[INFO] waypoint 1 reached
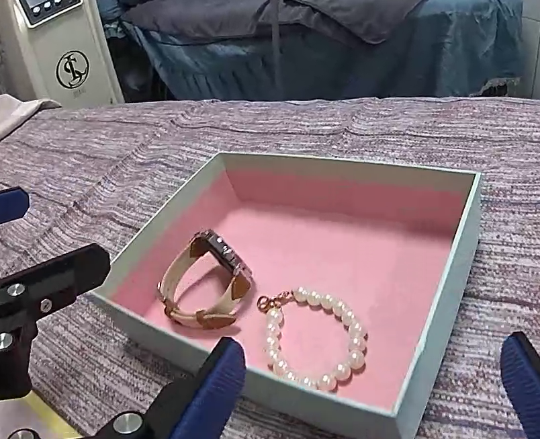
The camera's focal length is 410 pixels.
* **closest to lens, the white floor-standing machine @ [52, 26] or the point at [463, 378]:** The point at [463, 378]
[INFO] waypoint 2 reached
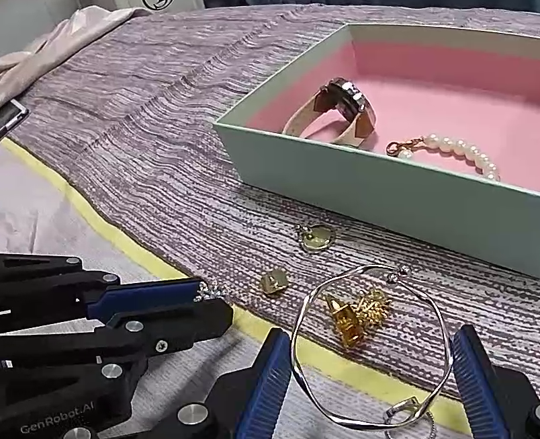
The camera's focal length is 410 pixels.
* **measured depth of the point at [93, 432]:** 3in
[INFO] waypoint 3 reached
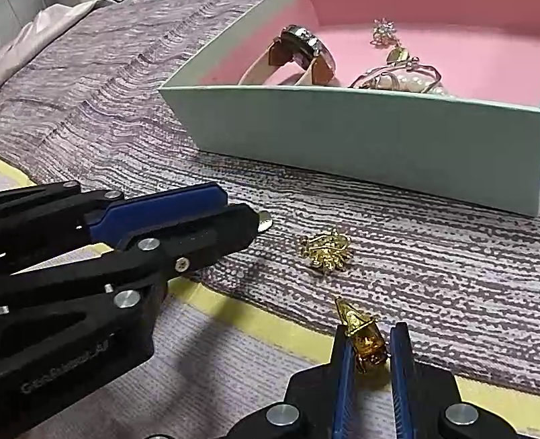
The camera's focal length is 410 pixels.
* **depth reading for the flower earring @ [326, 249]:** 6in
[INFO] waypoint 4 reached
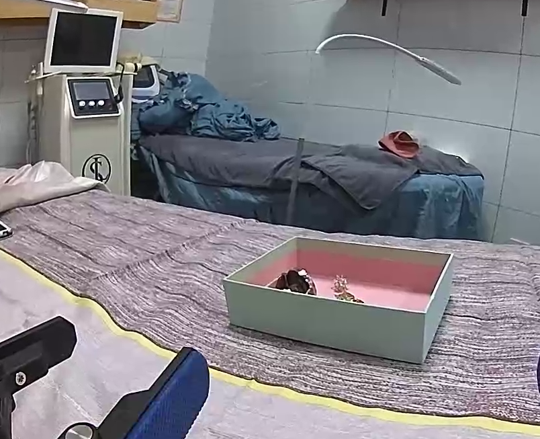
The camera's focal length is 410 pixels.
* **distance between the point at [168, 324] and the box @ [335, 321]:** 7in
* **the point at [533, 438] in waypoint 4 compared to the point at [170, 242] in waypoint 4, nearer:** The point at [533, 438] in waypoint 4
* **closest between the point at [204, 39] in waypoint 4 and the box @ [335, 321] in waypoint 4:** The box @ [335, 321] in waypoint 4
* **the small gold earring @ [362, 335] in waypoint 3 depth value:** 4in
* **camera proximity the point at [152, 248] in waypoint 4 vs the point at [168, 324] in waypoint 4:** The point at [168, 324] in waypoint 4
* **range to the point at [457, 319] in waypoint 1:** 8in
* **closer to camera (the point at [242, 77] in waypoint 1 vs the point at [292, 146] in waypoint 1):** The point at [292, 146] in waypoint 1
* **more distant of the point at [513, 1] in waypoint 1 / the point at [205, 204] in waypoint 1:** The point at [513, 1] in waypoint 1
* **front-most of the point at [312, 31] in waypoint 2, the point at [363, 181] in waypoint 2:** The point at [363, 181] in waypoint 2
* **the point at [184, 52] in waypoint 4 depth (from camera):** 111in
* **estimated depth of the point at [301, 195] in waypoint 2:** 9in
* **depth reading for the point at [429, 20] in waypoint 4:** 59in
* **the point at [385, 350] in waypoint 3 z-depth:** 5in
